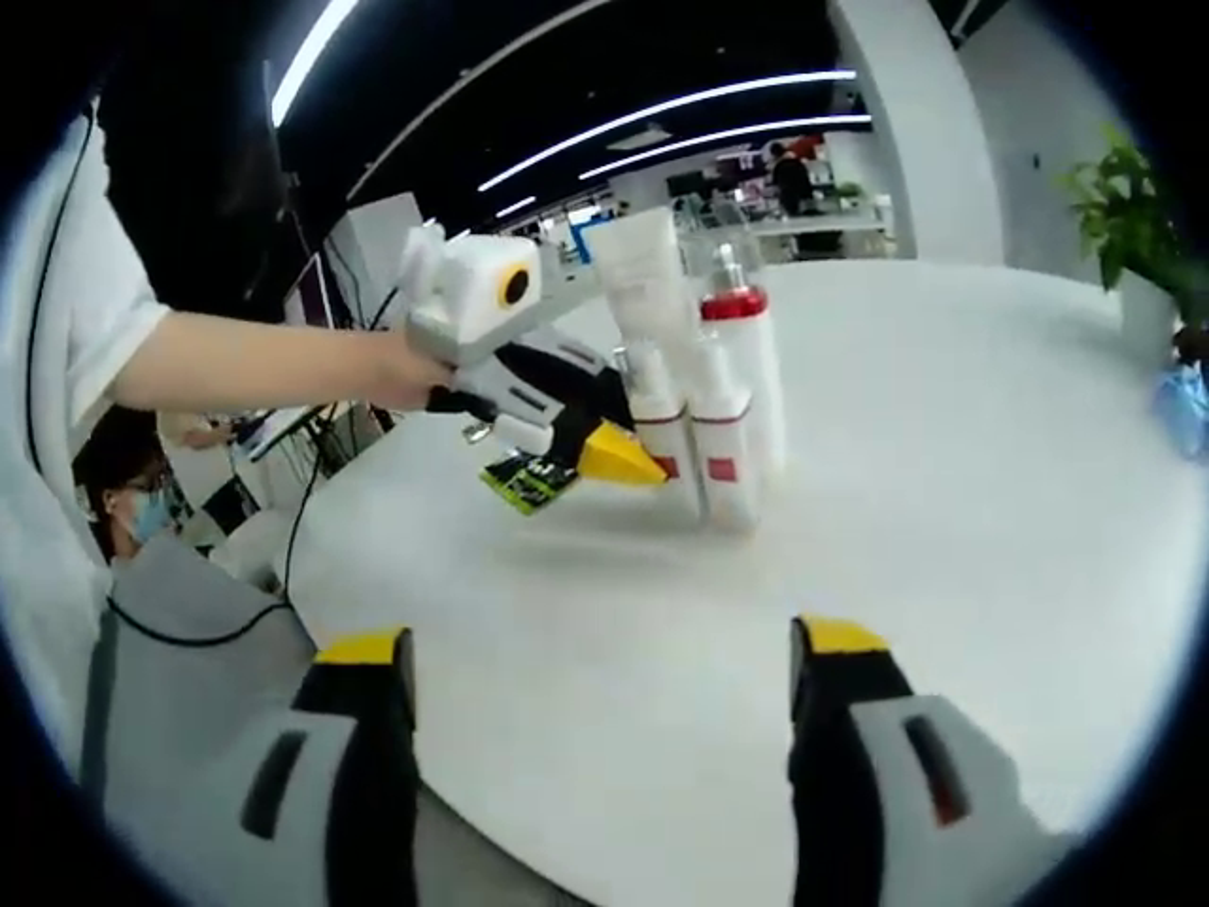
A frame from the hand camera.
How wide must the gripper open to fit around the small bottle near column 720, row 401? 2.8 cm
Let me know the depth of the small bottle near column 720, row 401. 18.2 cm
